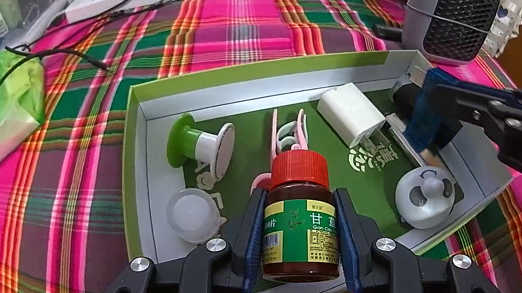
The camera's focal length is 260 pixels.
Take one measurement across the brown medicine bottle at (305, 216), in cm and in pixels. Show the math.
Real size: about 2.9 cm
Endpoints: (264, 216), (335, 216)
Size in pixels = 335 - 264 = 71 px
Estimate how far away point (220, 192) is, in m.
0.143
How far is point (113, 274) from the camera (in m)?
0.100
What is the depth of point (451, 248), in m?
0.138
